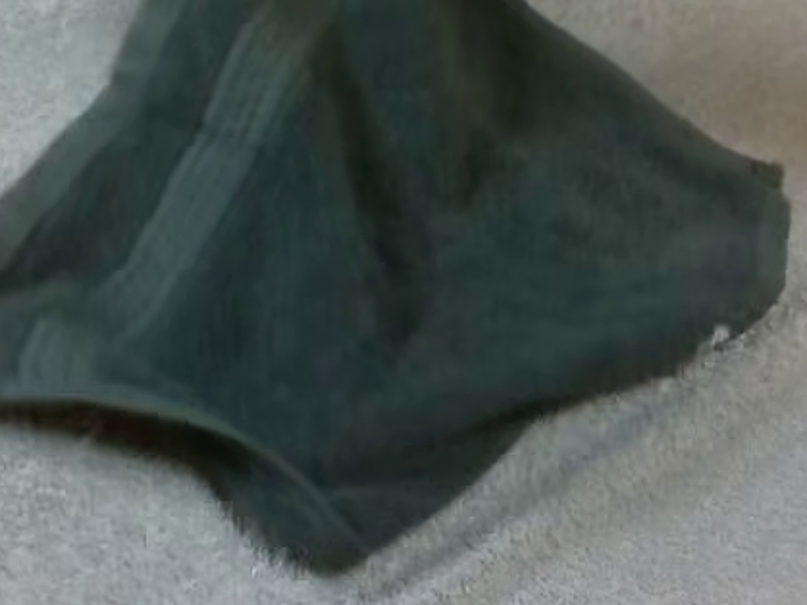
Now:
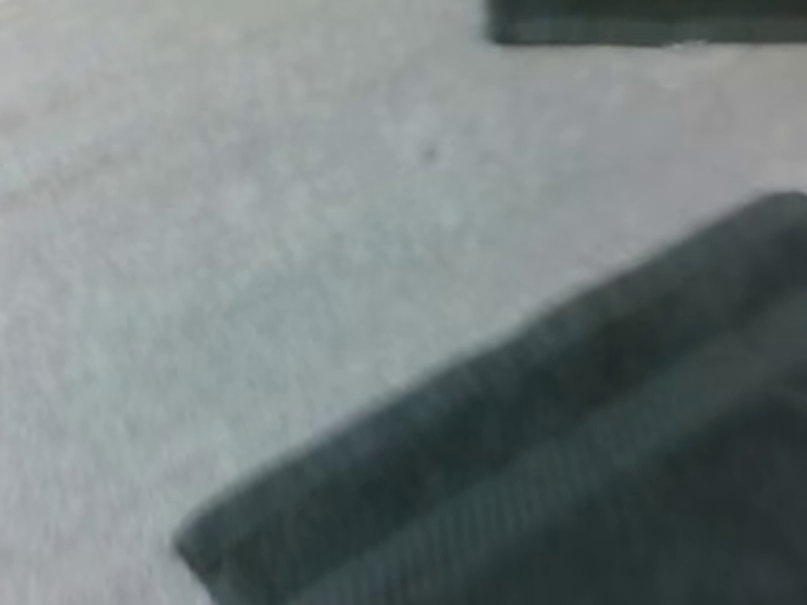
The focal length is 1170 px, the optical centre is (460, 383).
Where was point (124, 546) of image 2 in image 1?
out of view
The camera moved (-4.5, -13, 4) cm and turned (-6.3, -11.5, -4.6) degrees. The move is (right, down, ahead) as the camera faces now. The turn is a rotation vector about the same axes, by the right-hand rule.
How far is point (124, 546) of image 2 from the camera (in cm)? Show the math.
Match in image 1: out of view, so can't triangulate
Estimated depth ≈ 29.9 cm
